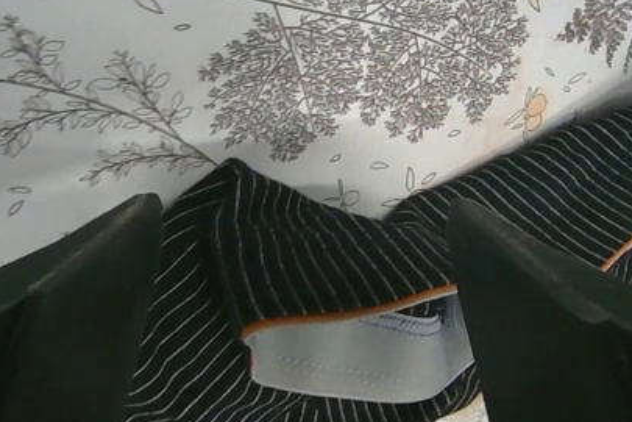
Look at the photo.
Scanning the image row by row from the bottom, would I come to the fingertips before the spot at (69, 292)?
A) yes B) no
B)
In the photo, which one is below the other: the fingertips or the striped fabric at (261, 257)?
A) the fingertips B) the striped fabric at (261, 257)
B)
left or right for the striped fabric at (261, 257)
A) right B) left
B)
